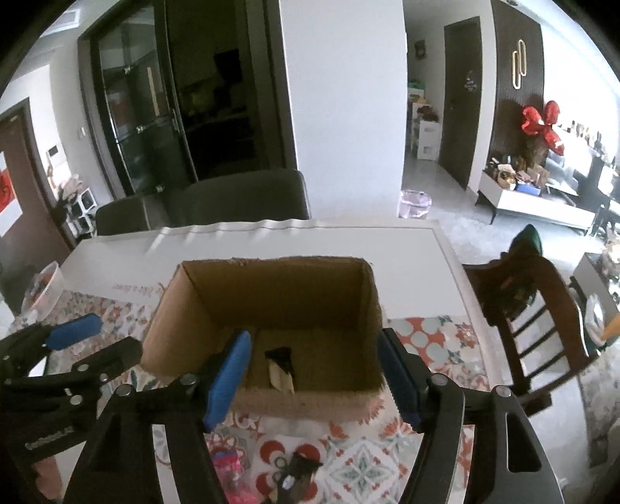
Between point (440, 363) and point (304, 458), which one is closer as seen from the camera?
point (304, 458)

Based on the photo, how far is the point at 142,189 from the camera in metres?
1.482

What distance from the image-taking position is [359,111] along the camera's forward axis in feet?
3.252

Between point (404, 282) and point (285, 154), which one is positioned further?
point (285, 154)

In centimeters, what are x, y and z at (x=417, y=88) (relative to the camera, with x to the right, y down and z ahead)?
(157.1, -268.4, 260.8)

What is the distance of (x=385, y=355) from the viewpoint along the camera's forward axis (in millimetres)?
100

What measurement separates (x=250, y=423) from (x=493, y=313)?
595mm

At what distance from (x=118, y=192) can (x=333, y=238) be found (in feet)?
6.261

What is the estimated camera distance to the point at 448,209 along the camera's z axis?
1.949m

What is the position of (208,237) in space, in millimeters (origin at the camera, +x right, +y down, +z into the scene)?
(-273, -77, 576)

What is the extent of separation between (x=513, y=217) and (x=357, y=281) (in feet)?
8.425

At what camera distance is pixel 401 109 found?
955 mm

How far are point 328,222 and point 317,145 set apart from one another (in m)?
0.776

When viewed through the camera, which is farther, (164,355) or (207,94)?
(207,94)

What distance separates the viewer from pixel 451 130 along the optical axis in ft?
7.448

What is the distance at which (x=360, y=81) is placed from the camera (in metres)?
0.877

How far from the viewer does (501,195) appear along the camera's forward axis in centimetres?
148.4
